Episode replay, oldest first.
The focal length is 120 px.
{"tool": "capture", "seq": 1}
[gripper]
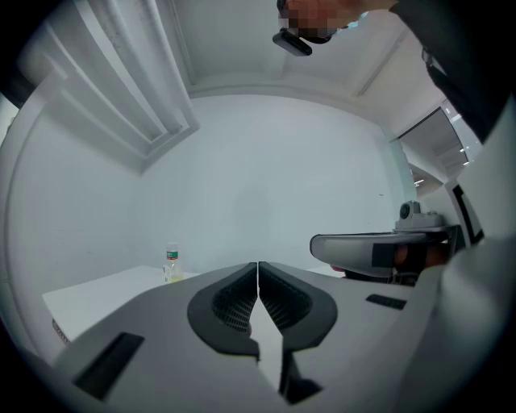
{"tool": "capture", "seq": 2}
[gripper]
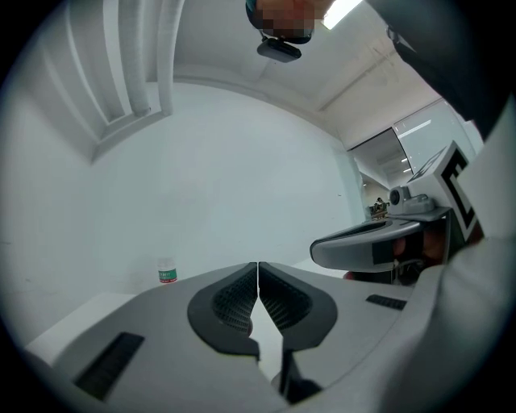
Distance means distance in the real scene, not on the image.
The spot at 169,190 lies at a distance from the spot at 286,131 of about 122 cm.
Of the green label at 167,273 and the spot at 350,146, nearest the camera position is the green label at 167,273.
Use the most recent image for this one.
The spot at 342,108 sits 193 cm from the camera.
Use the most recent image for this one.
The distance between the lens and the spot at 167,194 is 60 cm.
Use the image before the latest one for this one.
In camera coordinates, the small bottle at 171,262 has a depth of 35 cm.
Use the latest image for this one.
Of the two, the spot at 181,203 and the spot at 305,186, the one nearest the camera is the spot at 181,203.
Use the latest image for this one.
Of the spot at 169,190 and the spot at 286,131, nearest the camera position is the spot at 169,190.
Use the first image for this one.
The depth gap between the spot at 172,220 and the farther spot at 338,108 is 35 cm.
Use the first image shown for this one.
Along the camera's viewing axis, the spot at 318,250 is 12 cm out.
